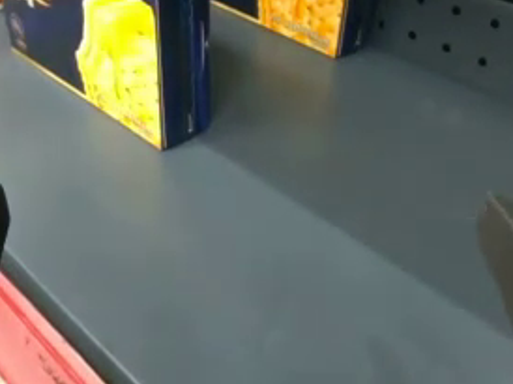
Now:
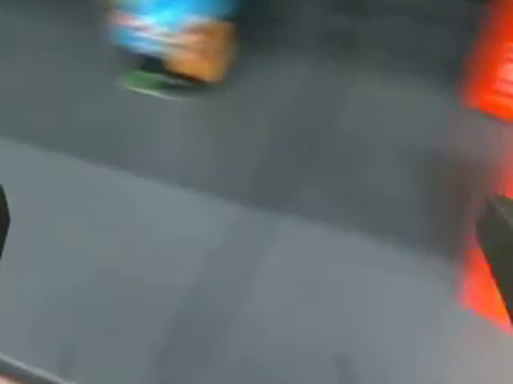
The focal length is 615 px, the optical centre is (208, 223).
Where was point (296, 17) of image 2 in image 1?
out of view
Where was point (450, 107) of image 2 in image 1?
out of view
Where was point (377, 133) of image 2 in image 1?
out of view
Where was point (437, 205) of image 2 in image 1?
out of view
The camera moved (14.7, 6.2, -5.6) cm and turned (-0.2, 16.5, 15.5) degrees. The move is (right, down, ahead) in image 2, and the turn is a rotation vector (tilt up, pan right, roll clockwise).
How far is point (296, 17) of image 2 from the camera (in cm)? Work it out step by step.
Match in image 1: out of view, so can't triangulate
Depth ≈ 43.5 cm
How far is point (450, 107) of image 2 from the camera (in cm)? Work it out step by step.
Match in image 1: out of view, so can't triangulate
Depth ≈ 39.3 cm
